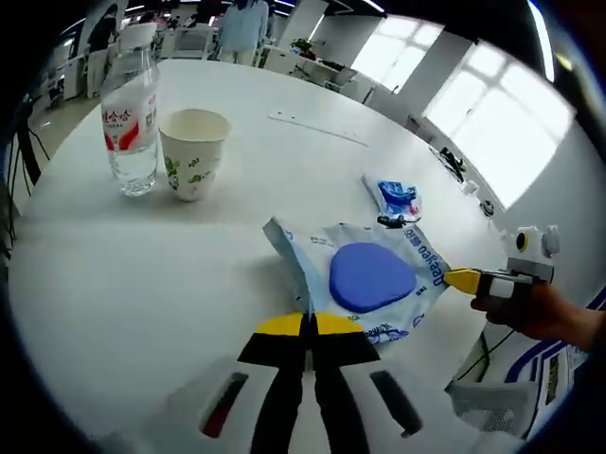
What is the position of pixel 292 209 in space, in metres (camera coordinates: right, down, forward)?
(-0.021, -0.019, 0.244)

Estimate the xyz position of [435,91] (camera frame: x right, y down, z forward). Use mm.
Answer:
(1794, -1904, 1932)

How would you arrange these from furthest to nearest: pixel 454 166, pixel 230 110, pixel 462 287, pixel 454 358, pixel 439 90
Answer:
1. pixel 439 90
2. pixel 454 166
3. pixel 230 110
4. pixel 454 358
5. pixel 462 287

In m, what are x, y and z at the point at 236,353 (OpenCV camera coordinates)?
(-0.057, 0.101, 0.126)

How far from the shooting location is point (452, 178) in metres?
0.993

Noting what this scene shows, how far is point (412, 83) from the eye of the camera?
223.3cm

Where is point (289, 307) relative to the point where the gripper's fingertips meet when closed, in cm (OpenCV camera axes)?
(-1.5, 2.4, 4.4)

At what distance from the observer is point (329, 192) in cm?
29.6

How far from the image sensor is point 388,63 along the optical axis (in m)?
2.547

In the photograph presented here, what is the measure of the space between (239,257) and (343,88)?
11.073 feet

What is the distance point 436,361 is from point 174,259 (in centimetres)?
34.4

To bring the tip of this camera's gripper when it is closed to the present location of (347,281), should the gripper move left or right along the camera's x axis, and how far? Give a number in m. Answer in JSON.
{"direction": "right", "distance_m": 0.036}

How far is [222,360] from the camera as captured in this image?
4.60 inches

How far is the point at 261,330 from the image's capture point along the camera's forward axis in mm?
87

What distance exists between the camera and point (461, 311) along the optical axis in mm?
273

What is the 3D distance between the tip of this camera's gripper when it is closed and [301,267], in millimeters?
23

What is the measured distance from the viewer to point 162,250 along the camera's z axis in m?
0.145

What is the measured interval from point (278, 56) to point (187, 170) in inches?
121.66

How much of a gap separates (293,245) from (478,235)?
866 millimetres

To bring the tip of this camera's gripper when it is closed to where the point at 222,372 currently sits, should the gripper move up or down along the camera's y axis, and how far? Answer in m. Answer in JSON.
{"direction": "down", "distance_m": 0.062}

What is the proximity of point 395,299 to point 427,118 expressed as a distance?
2987mm

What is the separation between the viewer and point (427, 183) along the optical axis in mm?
590

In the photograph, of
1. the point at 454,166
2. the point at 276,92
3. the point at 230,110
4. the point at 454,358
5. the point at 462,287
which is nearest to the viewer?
the point at 462,287

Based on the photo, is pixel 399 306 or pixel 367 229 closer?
pixel 399 306

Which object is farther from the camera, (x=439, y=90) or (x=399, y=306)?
(x=439, y=90)

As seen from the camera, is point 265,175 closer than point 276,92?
Yes

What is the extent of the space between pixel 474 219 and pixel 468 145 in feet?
5.945
